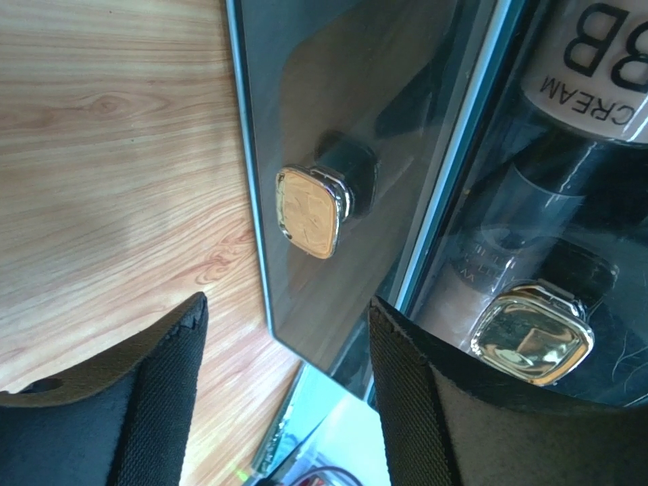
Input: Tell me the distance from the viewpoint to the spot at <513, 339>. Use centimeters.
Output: 13.3
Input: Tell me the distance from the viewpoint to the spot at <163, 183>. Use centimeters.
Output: 15.0
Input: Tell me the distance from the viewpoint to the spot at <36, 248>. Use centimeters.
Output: 11.8
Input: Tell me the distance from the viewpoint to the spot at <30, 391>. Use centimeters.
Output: 6.6
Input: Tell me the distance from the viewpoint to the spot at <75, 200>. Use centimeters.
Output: 12.2
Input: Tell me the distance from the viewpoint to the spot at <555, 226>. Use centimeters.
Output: 12.5
